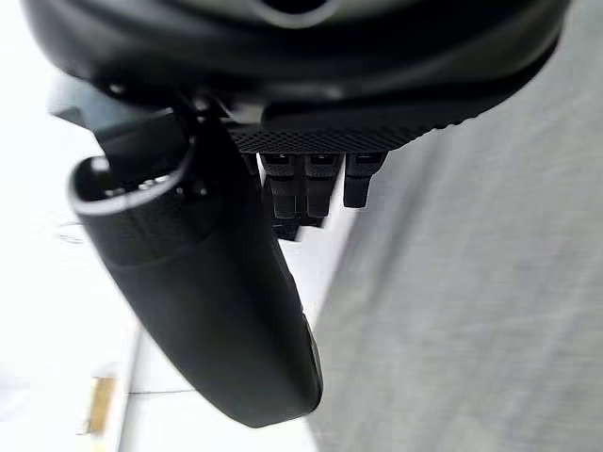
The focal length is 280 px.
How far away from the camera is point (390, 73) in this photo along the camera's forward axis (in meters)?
0.046

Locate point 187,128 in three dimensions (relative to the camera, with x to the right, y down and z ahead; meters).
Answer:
(-0.020, -0.017, 0.047)

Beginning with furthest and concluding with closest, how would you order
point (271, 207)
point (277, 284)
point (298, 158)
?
point (271, 207)
point (298, 158)
point (277, 284)

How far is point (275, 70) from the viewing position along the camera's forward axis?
4.4 cm

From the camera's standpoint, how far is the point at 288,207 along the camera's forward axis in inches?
6.15

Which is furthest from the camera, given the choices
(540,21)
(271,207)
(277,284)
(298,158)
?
(271,207)

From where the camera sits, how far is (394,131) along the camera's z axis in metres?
0.063

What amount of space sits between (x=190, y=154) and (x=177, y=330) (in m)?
0.035

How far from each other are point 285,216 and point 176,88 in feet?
0.398

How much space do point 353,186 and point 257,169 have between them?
0.051 m

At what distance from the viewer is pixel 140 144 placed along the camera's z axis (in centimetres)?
4.7

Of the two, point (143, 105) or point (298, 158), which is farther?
point (298, 158)

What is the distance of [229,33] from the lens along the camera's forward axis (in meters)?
0.040

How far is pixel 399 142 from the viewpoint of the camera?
0.234 feet

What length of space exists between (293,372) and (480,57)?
0.076 metres

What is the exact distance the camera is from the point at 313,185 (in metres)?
0.145

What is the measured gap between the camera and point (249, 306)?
57 mm

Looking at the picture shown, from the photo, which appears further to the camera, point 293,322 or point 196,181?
point 293,322

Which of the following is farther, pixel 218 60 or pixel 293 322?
pixel 293 322

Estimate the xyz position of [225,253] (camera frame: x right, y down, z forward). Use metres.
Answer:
(-0.015, 0.004, 0.051)

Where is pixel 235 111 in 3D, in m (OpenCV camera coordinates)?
(-0.013, -0.022, 0.053)

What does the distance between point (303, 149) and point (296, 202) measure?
3.14 inches

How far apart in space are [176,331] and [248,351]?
0.050ft
